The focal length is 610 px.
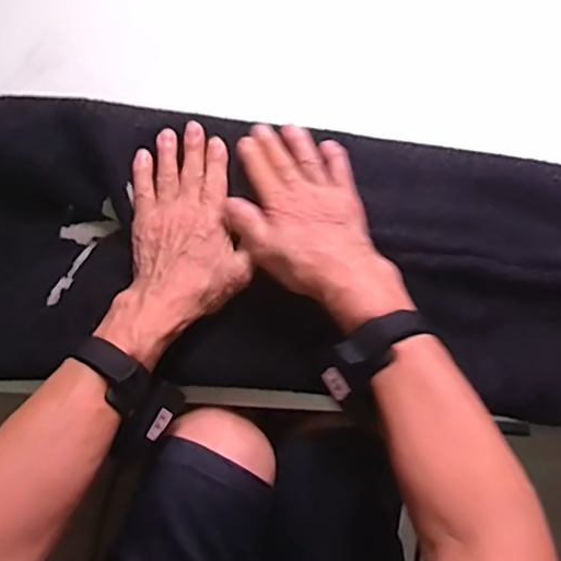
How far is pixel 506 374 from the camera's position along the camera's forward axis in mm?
494

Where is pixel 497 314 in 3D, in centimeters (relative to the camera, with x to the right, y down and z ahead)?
(18.0, 2.8, 50.6)

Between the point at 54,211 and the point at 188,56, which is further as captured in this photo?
the point at 188,56

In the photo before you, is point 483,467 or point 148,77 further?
point 148,77

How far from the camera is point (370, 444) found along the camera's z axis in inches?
19.72

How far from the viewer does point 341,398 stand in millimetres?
476

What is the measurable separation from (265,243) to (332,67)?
260 millimetres

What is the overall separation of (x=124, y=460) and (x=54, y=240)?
204mm

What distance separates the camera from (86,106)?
1.748 ft

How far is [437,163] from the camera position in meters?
0.53

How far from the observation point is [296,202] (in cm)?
50.1

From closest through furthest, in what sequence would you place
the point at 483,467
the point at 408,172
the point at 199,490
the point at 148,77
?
the point at 483,467 → the point at 199,490 → the point at 408,172 → the point at 148,77

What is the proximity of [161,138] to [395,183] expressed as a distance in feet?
0.69

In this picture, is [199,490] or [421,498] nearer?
[421,498]

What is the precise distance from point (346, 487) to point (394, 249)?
19.9 cm

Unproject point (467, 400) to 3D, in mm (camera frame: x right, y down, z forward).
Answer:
(125, 80, 407)

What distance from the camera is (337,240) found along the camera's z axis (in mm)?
484

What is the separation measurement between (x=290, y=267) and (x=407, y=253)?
0.343ft

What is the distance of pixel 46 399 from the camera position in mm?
415

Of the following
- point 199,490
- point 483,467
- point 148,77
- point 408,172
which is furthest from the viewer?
point 148,77

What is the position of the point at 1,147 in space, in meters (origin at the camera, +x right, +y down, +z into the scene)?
(-0.246, -0.118, 0.537)

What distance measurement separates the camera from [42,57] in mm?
594

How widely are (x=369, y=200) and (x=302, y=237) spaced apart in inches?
3.19
